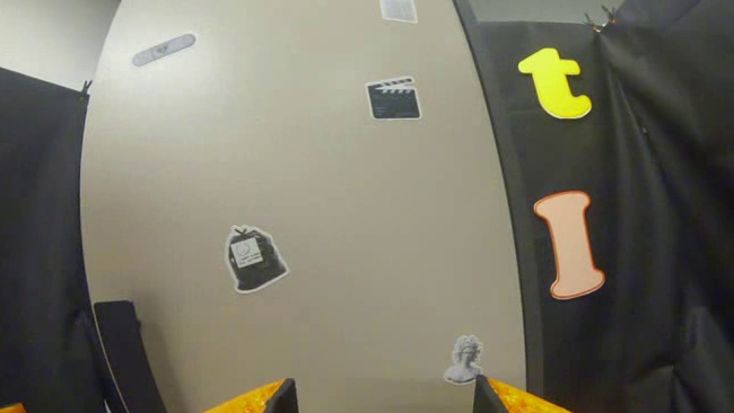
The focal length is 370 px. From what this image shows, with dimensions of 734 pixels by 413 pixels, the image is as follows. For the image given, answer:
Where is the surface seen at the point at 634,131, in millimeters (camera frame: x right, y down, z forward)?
(801, -279, 858)

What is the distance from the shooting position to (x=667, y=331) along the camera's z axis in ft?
2.228

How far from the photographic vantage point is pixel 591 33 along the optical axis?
0.990 meters

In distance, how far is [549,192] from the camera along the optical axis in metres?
0.846

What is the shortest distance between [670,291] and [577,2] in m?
1.158

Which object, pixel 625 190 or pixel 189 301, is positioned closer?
pixel 189 301

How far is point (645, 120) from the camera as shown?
810mm

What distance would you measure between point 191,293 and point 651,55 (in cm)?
117.1

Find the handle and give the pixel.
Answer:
(129, 371)

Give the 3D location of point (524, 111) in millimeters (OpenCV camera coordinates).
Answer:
(430, -307, 903)

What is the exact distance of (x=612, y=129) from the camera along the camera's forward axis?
0.890 metres

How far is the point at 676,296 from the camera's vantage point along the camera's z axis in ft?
2.262

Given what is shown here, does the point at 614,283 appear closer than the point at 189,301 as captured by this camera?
No

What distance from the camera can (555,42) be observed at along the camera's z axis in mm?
981

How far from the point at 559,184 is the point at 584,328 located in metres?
0.438

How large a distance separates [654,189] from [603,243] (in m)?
0.250

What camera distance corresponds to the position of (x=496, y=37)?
998mm
